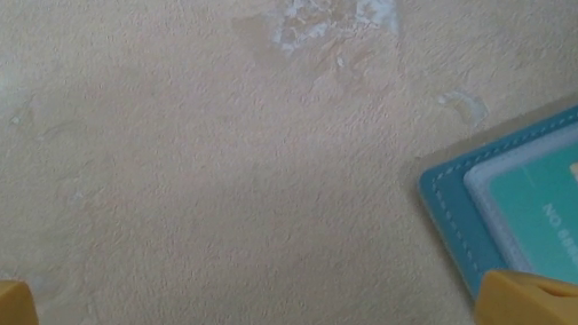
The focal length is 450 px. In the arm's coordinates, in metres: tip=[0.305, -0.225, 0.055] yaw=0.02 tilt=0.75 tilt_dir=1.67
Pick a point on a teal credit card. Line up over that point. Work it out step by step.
Teal credit card: pixel (545, 197)
Where the gripper would land: (260, 286)
Error right in the picture ~ 0.080 m
Error up in the picture ~ 0.024 m
Picture right, in the arm's axes = (cos(yaw), sin(yaw)) = (cos(0.02), sin(0.02)) = (1.000, 0.020)
Picture up, in the arm's axes = (-sin(yaw), cos(yaw)) = (-0.020, 1.000)
Move = error right * picture right + error up * picture up = 0.080 * (1.000, 0.020) + 0.024 * (-0.020, 1.000) = (0.080, 0.026) m
Target = tip + move = (0.305, -0.225) + (0.080, 0.026) = (0.385, -0.199) m
Distance to move = sqrt(0.080**2 + 0.026**2) = 0.084 m
Lined up already (within 0.02 m)? 0.084 >= 0.02, so no
